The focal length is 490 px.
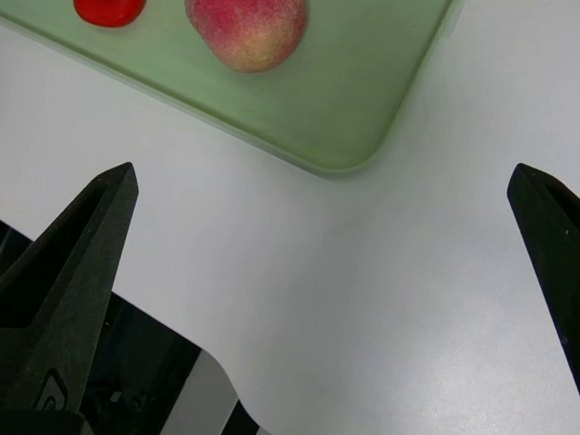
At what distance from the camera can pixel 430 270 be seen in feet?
0.985

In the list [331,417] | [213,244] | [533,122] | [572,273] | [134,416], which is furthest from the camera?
[134,416]

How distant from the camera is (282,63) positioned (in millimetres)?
327

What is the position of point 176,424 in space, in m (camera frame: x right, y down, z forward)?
(-0.106, 0.193, 0.457)

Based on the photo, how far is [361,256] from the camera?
31.1 centimetres

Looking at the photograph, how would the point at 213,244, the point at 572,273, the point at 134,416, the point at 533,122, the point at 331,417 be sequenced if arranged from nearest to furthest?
the point at 572,273 → the point at 533,122 → the point at 331,417 → the point at 213,244 → the point at 134,416

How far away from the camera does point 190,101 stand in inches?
13.47

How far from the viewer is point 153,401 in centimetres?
46.9

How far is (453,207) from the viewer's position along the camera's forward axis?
11.76 inches

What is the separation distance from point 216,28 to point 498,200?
193 millimetres

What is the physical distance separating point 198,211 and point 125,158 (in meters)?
0.070

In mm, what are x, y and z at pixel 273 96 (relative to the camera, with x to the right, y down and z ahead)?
(-12, -82, 328)

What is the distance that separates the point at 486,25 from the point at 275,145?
151 millimetres

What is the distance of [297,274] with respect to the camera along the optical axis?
320 mm

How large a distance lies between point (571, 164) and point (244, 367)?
0.237 meters

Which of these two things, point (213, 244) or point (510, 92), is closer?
point (510, 92)

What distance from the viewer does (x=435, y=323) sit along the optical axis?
29.9 cm

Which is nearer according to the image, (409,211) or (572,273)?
(572,273)

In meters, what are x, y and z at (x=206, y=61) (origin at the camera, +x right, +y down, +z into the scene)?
(-0.060, -0.110, 0.340)

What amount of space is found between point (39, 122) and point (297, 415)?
11.39 inches

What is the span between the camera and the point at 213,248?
335mm

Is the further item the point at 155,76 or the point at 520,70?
the point at 155,76

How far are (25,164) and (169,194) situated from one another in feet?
0.422
